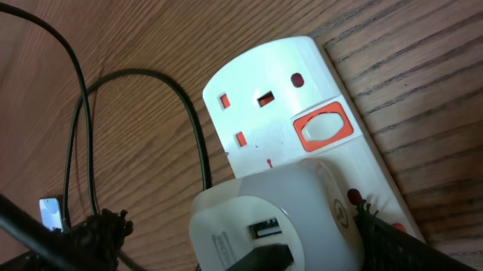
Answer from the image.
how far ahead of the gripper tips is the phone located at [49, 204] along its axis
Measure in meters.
That'd be 0.19 meters.
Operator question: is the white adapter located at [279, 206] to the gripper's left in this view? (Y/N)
N.
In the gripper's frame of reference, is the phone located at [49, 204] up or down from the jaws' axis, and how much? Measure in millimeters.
It's 154 millimeters down in the gripper's frame.
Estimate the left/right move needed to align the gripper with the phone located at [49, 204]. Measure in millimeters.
Looks like 262 millimeters to the left.
